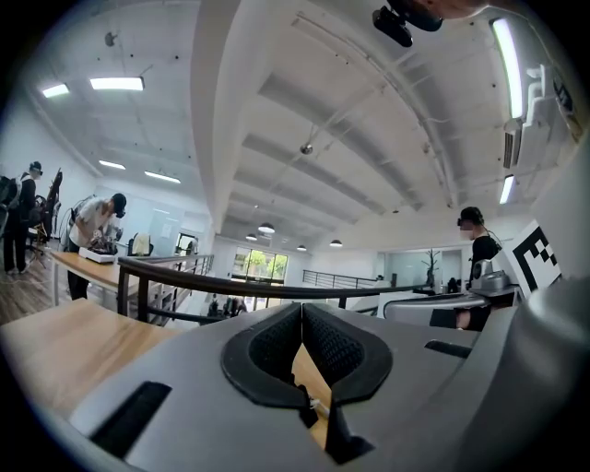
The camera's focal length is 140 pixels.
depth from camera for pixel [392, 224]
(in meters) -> About 4.850 meters.
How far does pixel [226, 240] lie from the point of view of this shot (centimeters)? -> Depth: 608.1 centimeters.
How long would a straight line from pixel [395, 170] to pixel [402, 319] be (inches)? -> It comes to 158.4 inches.
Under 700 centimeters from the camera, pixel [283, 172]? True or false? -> True.
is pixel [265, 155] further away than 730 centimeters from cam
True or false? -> False.
